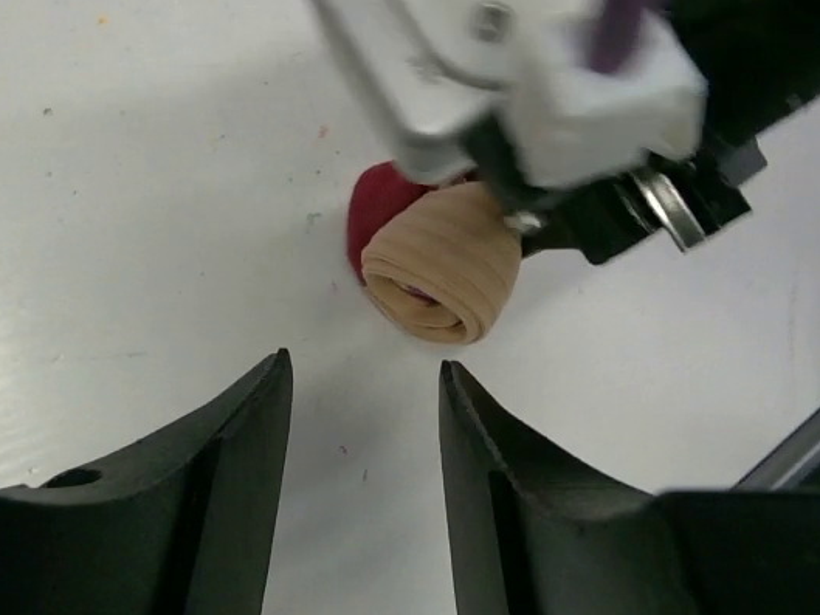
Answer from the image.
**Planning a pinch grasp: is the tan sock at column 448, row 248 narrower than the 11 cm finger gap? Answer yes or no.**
yes

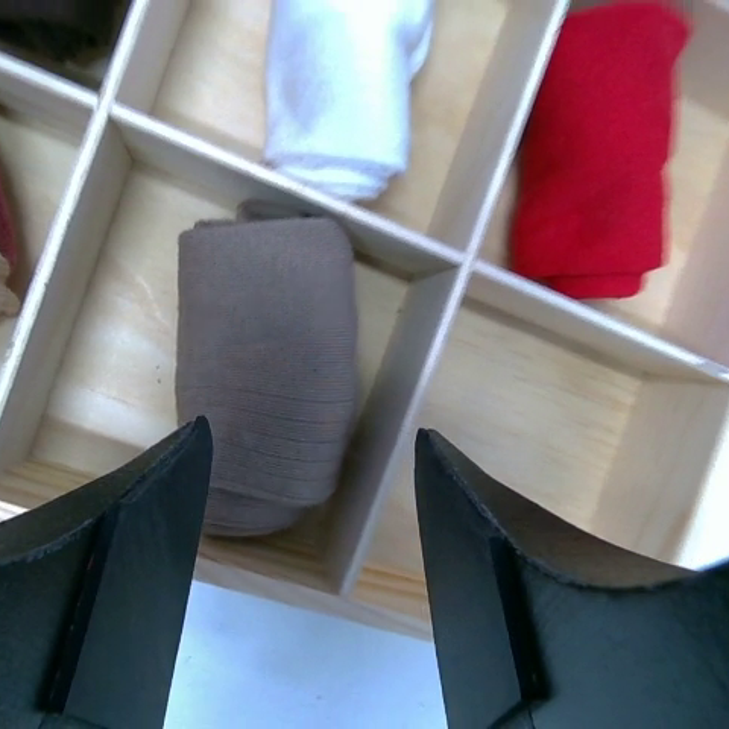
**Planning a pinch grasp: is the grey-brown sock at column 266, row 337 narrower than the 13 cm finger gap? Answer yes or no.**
yes

